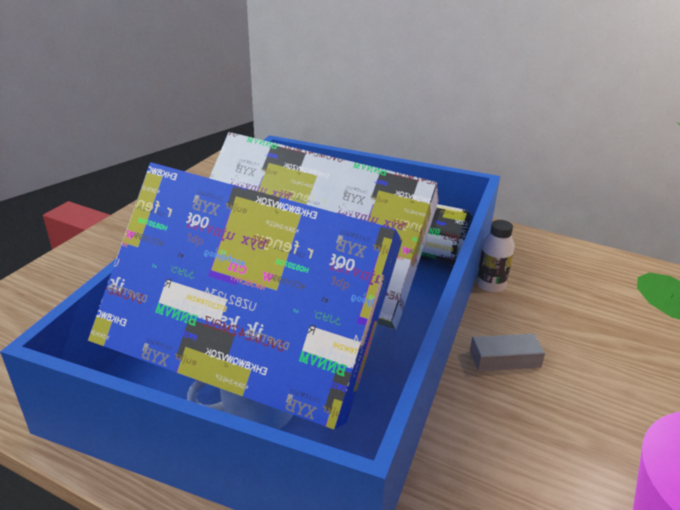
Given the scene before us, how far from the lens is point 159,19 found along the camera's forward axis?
296.3 centimetres

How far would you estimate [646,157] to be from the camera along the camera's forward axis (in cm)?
107.5

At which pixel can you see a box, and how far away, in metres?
(248, 292), 0.603 metres

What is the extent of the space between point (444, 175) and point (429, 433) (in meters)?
0.44

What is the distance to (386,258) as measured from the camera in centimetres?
58.0

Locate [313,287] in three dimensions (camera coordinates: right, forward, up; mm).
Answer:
(-25, 590, -31)

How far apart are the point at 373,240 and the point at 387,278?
0.05 meters

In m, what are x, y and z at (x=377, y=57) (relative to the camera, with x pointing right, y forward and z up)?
(0.073, 1.213, 0.382)

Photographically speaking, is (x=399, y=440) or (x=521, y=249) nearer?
(x=399, y=440)

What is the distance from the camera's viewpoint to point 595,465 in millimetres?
669

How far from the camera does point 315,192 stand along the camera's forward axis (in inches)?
30.83

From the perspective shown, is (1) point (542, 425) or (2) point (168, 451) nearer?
(2) point (168, 451)

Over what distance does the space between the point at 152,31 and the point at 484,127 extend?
227.5 cm

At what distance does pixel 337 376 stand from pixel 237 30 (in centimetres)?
306.7

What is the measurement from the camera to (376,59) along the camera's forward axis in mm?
1217

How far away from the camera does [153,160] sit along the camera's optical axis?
3157 millimetres

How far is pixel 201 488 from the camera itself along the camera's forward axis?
617 millimetres

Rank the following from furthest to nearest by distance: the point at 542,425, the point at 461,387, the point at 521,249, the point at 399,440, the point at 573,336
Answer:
the point at 521,249 → the point at 573,336 → the point at 461,387 → the point at 542,425 → the point at 399,440
